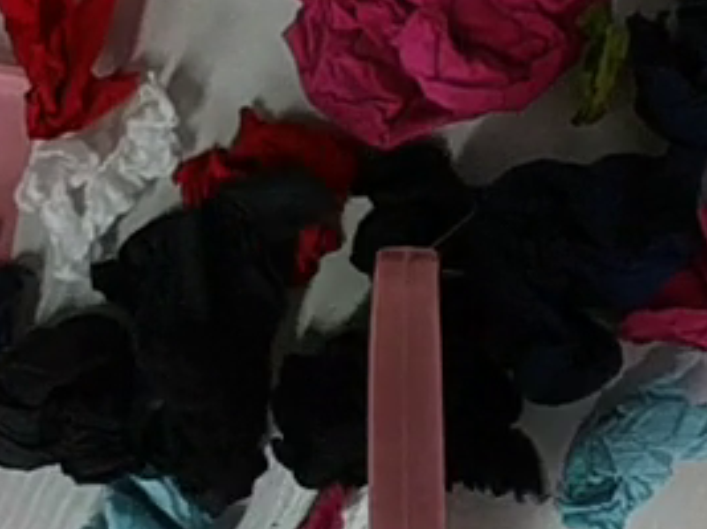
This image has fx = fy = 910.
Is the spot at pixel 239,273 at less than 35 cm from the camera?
Yes.
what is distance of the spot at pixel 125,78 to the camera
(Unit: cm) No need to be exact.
Approximately 23 cm.
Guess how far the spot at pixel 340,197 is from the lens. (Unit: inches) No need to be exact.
Approximately 9 in.
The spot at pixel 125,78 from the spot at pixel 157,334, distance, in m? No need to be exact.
Approximately 0.07 m.
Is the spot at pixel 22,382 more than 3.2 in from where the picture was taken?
Yes.
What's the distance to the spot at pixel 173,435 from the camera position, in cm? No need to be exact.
Approximately 21 cm.
